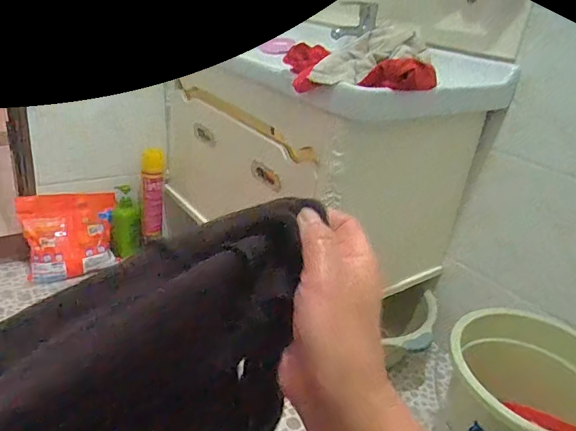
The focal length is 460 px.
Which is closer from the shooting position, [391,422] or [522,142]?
[391,422]

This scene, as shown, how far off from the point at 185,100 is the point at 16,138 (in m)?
0.464

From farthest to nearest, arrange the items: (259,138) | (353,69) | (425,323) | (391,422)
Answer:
(425,323), (259,138), (353,69), (391,422)

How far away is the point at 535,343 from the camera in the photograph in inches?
38.52

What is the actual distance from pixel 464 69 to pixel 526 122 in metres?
0.184

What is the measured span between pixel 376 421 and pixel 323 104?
63.9 centimetres

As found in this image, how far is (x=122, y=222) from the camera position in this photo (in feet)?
4.543

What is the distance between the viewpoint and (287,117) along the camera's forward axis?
0.914 m

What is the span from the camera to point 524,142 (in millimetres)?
1051

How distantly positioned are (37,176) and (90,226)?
7.70 inches

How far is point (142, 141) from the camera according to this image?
137.0 cm

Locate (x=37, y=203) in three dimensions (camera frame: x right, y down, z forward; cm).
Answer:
(-68.6, -3.3, 127.1)

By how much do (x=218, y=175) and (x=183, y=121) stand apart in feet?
0.696

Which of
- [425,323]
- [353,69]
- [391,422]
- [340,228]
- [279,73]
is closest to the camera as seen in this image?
[391,422]

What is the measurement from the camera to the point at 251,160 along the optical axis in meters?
1.045

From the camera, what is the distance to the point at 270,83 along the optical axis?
947 millimetres

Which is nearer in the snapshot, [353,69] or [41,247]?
[353,69]

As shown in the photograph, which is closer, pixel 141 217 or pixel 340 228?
pixel 340 228

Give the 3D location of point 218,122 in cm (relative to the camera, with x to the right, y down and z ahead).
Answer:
(-16.9, -22.9, 113.5)

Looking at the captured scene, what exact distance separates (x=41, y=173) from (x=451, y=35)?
1.111 m

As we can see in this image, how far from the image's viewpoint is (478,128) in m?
1.073

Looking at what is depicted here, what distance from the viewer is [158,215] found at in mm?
1367

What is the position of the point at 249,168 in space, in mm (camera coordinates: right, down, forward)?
(-87, -107, 1054)
